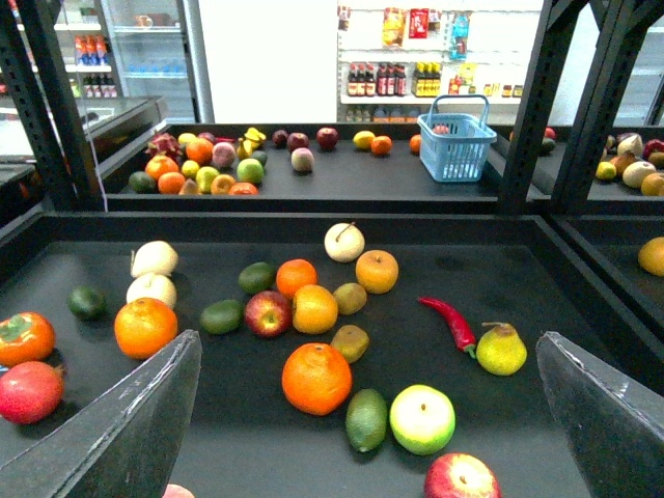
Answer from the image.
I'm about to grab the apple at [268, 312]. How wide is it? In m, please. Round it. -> 0.08 metres.
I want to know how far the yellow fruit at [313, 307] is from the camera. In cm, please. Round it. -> 72 centimetres.
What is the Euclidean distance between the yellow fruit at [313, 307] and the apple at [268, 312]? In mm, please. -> 80 millimetres.
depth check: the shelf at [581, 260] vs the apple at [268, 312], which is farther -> The shelf.
